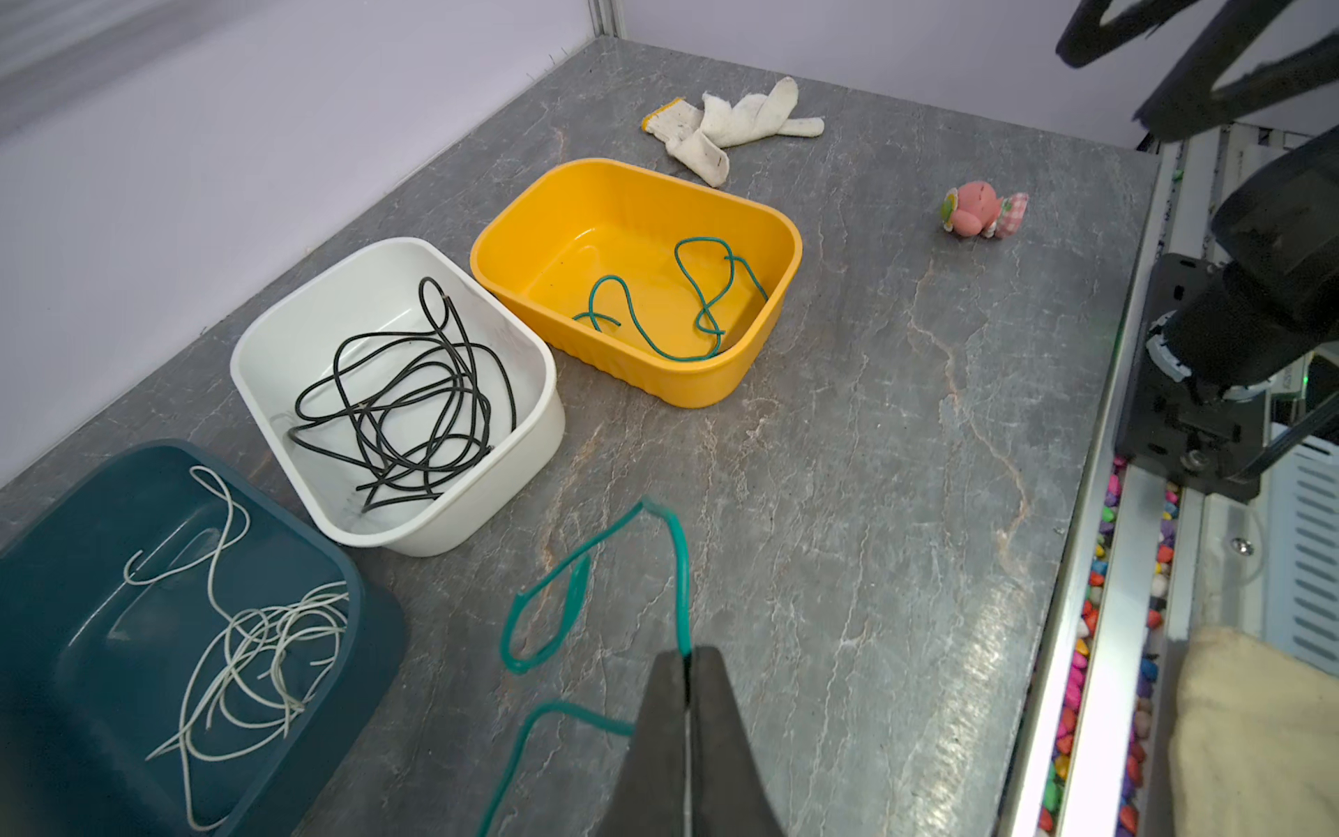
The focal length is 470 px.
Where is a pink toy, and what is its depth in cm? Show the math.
Position in the image: (973, 213)
Edge pixels: (976, 234), (990, 185)
Apparent size = sqrt((990 - 976)**2 + (234 - 185)**2) = 51 px
True size ~ 4.0 cm
Depth = focal length * true size / apparent size = 470 * 4.0 / 51 = 36.9 cm
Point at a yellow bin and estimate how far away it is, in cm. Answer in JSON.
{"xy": [602, 219], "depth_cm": 46.0}
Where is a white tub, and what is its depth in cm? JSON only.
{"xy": [365, 294], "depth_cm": 40.4}
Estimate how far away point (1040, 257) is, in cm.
40.1
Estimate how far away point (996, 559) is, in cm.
28.5
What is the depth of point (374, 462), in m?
0.36
